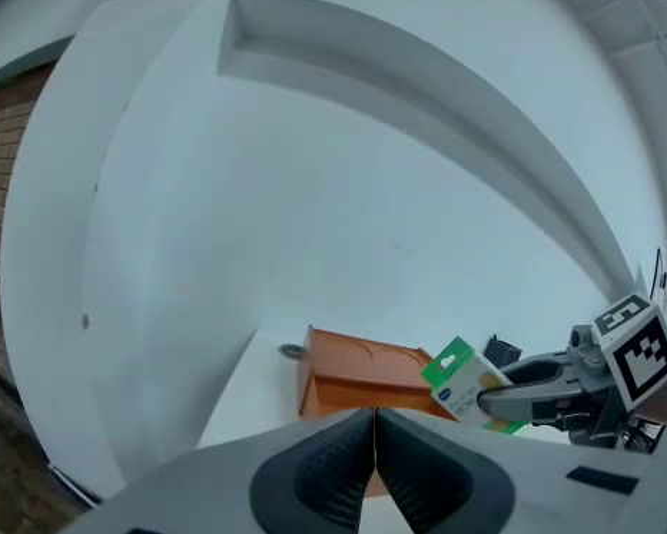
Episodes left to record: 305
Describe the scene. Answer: A wide-angle view shows a white surface against pale walls, with an orange-brown box on it. On the right, a grey gripper with black and white markers holds a green and white package. The dark fingers of the near gripper are at the bottom.
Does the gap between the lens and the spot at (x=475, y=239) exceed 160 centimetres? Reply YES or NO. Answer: NO.
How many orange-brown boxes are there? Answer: Just one
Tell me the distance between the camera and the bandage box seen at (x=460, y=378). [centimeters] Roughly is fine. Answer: 18 centimetres.
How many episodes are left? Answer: 305 episodes
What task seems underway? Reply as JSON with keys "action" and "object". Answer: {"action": "holding or moving with a gripper", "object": "green and white package"}
